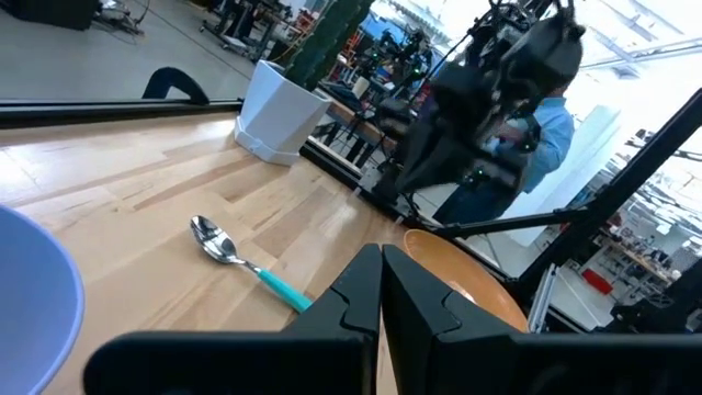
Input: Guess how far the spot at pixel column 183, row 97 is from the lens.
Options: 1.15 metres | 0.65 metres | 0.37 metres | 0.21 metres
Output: 0.65 metres
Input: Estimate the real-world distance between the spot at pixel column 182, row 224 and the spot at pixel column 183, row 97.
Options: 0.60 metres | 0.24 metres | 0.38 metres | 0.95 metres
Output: 0.38 metres
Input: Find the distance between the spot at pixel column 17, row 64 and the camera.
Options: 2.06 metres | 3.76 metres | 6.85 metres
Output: 2.06 metres
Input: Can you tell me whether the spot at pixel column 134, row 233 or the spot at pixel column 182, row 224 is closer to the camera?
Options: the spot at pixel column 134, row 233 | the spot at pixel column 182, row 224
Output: the spot at pixel column 134, row 233
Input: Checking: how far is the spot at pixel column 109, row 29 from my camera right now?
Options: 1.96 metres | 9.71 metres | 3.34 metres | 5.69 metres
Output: 3.34 metres
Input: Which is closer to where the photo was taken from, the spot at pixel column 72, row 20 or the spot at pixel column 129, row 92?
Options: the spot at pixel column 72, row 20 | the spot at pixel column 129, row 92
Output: the spot at pixel column 129, row 92
